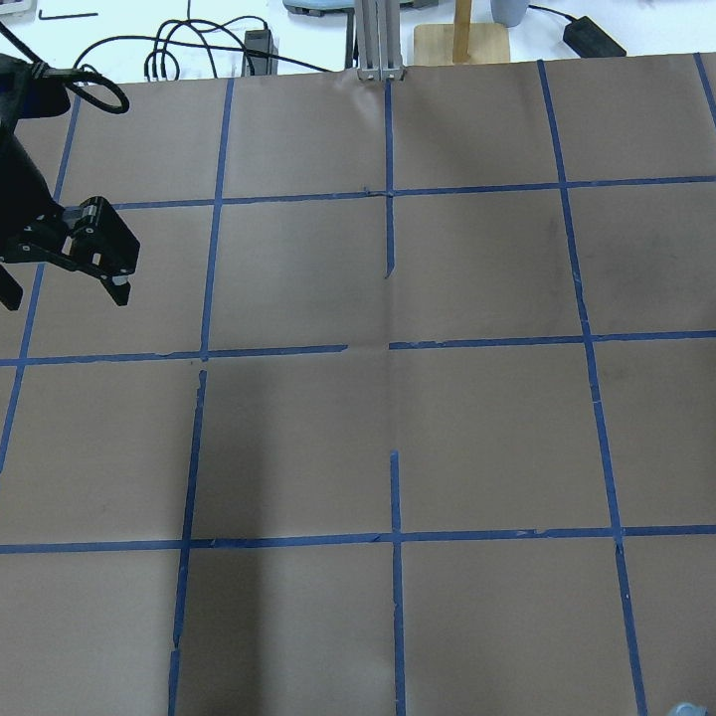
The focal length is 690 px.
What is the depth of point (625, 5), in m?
1.22
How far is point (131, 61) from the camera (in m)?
1.22
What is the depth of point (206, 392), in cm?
87.2
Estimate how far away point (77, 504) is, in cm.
82.3
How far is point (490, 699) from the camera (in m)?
0.71
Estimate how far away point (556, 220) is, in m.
0.95
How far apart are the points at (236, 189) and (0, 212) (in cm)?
57.8
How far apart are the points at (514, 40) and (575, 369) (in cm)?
65.1
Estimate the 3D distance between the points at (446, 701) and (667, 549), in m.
0.29
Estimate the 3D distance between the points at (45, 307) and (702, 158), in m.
0.93
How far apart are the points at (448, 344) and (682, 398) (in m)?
0.29
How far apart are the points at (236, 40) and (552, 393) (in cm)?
83.7
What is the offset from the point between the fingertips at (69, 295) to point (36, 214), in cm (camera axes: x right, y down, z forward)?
2.7, -4.5, -11.0
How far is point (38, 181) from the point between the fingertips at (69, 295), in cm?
13.2
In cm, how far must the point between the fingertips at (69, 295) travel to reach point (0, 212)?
13.9
